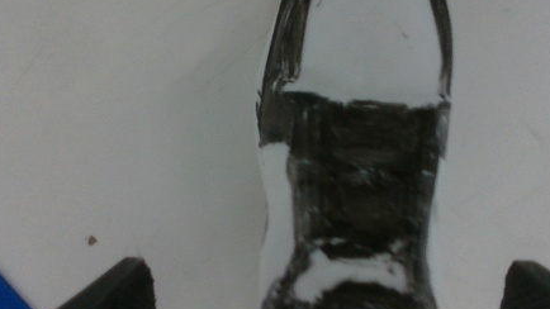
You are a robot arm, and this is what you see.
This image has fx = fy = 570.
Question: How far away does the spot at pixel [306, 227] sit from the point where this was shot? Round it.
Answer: Approx. 15cm.

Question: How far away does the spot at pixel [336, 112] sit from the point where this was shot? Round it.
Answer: Approx. 14cm.

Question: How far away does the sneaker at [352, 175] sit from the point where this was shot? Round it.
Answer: Approx. 15cm.

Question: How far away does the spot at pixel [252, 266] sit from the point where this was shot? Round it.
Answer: Approx. 19cm.

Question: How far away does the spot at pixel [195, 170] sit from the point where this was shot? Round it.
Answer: Approx. 19cm.

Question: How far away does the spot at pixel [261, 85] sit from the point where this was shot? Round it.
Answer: Approx. 18cm.

